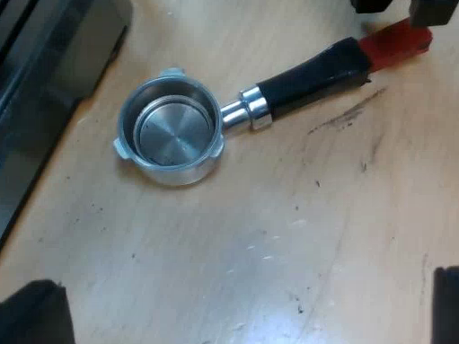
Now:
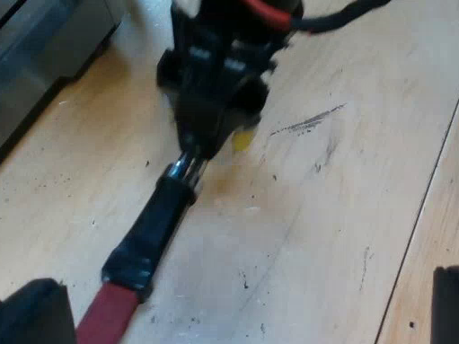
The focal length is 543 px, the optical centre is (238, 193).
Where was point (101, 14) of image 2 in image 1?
[109, 18]
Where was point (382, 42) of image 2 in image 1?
hidden
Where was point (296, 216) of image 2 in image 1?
[346, 225]
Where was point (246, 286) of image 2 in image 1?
[301, 311]
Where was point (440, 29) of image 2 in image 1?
out of view
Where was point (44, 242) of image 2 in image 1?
[85, 283]
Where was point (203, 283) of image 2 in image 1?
[255, 312]
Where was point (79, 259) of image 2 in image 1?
[124, 298]
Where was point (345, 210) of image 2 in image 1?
[397, 213]
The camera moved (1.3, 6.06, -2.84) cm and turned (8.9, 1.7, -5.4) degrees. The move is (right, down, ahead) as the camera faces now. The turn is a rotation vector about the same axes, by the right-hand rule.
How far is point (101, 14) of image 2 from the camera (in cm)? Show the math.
Match in image 1: (109, 18)
Lens distortion: small
Without the rotation = (109, 18) rotated by (-8.9, -1.7, 5.4) degrees = (110, 95)
Parallax in y = 95 - 14 = 81 px
Pixels from centre = 95 - 193 = -98 px
Depth = (focal length × move down - pixels from centre × move ahead) / parallax = (543 × 6.06 - (-98) × (-2.84)) / 81 = (3290.58 - 278.32) / 81 = 3012.26 / 81 = 37.2 cm
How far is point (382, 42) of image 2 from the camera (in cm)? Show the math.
Match in image 1: hidden, so can't triangulate
Estimated depth ≈ 43.3 cm
